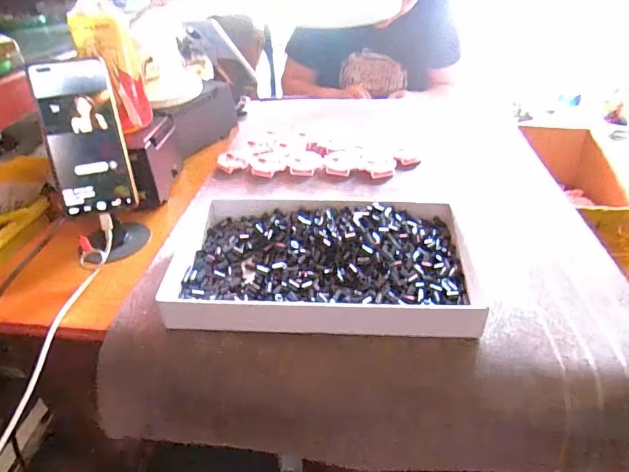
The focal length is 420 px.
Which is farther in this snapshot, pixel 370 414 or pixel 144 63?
pixel 144 63

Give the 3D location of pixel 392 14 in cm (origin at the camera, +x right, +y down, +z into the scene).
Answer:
(21.2, -60.5, 114.8)

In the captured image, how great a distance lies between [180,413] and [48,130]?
12.68 inches

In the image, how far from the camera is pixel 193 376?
37.1 centimetres

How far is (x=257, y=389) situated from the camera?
36.5 centimetres

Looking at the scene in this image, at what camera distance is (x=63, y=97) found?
1.457 ft

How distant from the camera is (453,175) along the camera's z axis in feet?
2.015

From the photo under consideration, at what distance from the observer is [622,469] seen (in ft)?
1.072

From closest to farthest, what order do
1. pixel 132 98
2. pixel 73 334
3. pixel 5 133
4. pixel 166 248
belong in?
pixel 73 334
pixel 166 248
pixel 132 98
pixel 5 133

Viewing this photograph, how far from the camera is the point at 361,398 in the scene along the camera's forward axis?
35.3 cm

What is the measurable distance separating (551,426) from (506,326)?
0.085 meters

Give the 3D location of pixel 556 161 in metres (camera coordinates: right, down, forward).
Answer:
(0.720, -0.221, 1.249)

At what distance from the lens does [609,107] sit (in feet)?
6.632

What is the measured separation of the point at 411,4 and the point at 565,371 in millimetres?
1079

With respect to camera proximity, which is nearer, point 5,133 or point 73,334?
point 73,334

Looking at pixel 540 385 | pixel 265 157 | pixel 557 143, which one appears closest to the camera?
pixel 540 385

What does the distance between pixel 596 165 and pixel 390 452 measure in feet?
3.633

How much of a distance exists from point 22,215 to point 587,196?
1291 millimetres

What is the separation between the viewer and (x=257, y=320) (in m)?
0.378

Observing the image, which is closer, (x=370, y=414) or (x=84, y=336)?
(x=370, y=414)

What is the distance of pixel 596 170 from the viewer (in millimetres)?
1125

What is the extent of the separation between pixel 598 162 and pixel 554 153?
15.1 cm

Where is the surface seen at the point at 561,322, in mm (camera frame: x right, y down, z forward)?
(224, 78, 381)
